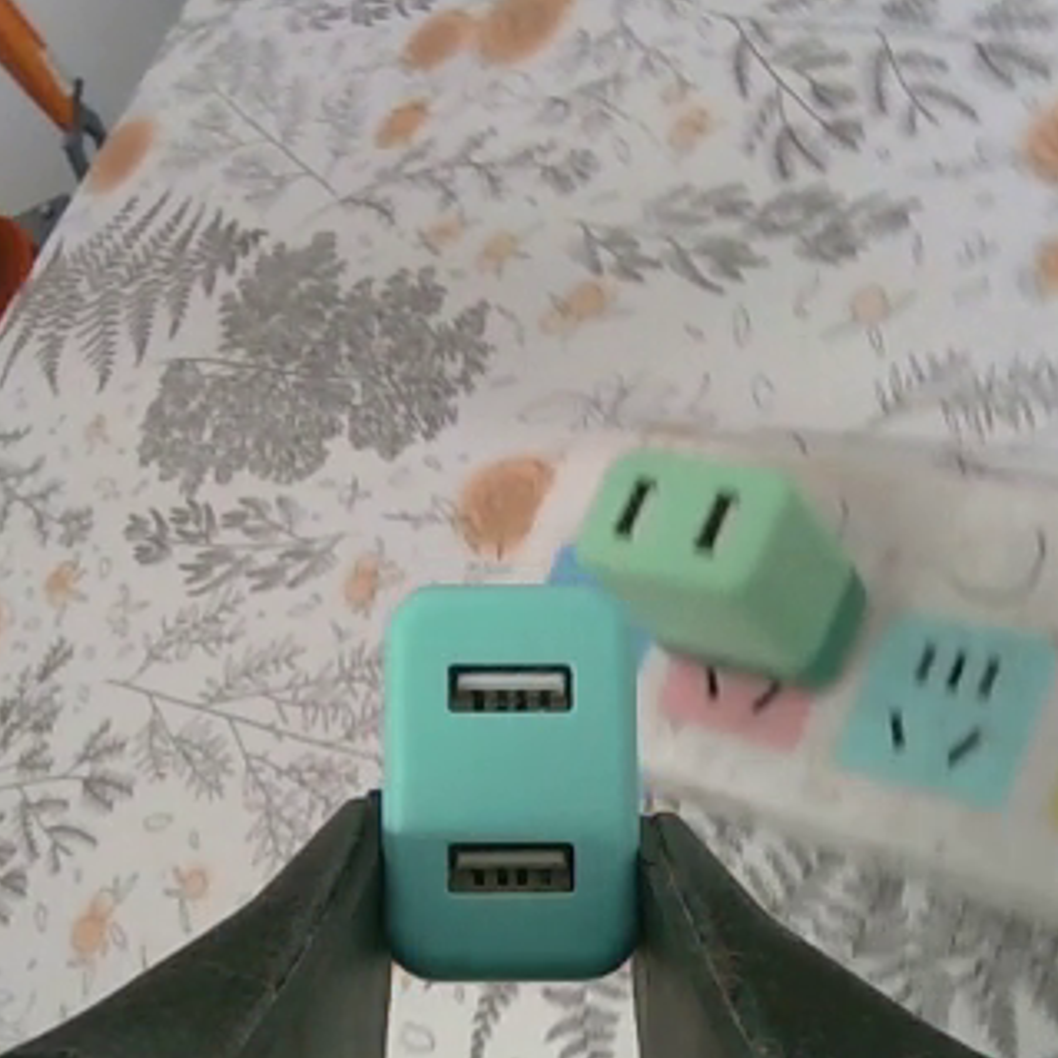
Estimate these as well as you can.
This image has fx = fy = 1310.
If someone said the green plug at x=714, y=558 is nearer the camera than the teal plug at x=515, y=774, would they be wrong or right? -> wrong
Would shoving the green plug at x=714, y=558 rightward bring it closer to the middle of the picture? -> no
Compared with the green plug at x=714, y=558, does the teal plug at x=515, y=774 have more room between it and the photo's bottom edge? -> no
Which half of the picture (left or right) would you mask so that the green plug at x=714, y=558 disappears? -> right
